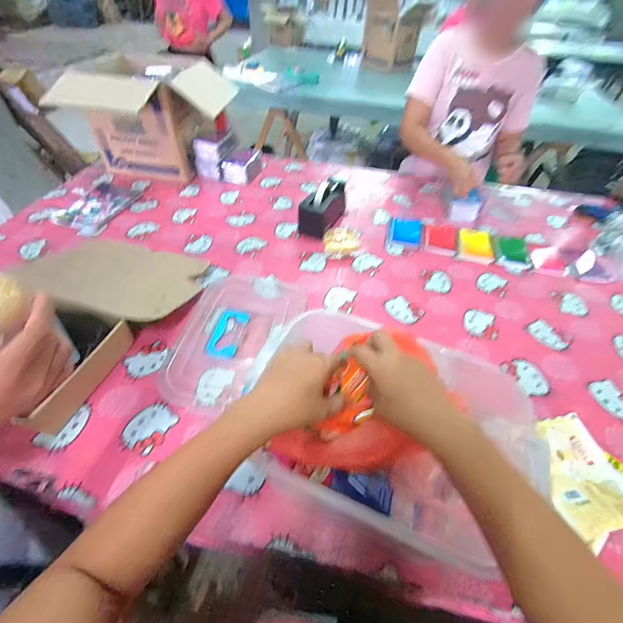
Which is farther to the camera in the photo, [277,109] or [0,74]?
[277,109]

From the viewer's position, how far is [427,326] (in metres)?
0.702

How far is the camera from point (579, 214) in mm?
1043

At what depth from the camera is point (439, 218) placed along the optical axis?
104.5cm

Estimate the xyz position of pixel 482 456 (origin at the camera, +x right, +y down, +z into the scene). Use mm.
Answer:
(149, 126, 276)

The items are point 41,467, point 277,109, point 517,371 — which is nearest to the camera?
point 41,467

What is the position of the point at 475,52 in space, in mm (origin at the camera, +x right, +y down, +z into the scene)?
(506, -800, 978)

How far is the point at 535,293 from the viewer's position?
0.789 m

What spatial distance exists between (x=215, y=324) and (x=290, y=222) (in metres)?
0.432

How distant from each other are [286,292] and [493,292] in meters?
0.514

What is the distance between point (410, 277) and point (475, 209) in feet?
1.264

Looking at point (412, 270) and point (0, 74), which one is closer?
point (412, 270)

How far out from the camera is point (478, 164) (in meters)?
1.197

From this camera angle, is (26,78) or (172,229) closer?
(172,229)

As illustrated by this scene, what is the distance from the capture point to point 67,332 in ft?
1.877

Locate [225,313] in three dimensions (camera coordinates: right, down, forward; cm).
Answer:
(-18.9, 0.5, 69.6)

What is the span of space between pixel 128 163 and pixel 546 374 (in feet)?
4.509

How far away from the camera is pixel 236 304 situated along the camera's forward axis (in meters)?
0.715

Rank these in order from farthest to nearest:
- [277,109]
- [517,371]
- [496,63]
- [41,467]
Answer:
[277,109]
[496,63]
[517,371]
[41,467]

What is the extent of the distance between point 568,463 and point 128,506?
2.040 feet

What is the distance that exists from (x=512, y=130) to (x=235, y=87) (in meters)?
1.602

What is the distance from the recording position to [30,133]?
1.629 meters

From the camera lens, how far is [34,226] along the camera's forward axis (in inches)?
35.72
